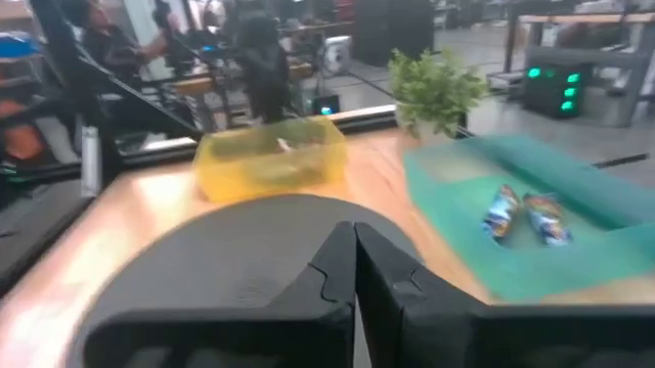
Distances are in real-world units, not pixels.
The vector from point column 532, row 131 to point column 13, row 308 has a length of 348 cm.
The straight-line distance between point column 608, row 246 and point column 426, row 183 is 19 cm.
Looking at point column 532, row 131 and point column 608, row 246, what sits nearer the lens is point column 608, row 246.
